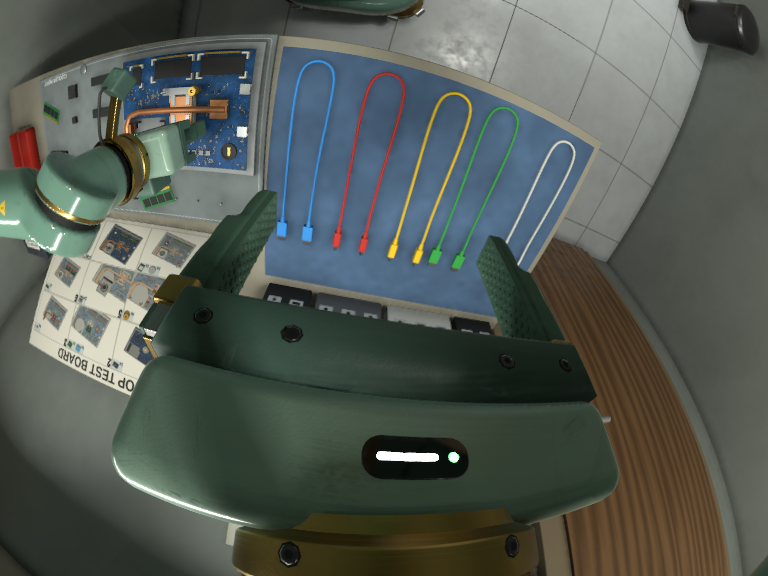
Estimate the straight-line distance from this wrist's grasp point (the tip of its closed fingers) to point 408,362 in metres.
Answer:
0.100

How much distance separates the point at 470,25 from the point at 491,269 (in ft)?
3.807

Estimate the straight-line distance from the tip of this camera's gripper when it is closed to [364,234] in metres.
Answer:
0.308

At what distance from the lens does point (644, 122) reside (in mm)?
888

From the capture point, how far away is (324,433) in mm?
45

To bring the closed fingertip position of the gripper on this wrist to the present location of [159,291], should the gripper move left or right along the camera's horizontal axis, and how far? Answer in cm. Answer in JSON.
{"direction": "left", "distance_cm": 6.4}

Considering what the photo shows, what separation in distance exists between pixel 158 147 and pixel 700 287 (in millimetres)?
1742

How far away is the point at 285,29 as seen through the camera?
76.4 cm

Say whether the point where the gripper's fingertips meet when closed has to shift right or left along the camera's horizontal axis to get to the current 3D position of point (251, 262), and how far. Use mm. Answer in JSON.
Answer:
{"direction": "left", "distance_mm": 55}

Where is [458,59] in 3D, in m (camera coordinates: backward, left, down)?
(-0.854, -0.276, -0.848)

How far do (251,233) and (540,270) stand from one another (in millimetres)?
1122

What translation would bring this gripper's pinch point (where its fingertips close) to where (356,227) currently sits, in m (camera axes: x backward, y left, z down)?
(-0.303, 0.042, -0.063)

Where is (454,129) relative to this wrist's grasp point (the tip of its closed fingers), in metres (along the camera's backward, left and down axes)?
(-0.200, -0.094, -0.179)

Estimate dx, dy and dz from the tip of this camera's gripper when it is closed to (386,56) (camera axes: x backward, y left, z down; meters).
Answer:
(-0.138, -0.003, -0.252)

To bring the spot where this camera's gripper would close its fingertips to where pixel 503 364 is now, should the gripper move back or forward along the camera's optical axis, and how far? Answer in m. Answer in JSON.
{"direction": "back", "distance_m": 0.084}

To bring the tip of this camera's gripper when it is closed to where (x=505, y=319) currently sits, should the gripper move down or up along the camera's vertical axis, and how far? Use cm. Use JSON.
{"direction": "down", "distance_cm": 4.5}

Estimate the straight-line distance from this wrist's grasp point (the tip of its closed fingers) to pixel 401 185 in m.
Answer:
0.282

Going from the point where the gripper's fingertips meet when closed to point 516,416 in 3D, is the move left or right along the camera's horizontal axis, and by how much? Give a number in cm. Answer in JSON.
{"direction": "right", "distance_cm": 2.8}

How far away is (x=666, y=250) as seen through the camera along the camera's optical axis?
3.324ft

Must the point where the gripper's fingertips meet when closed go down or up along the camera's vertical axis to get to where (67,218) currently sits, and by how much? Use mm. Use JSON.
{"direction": "up", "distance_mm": 18}
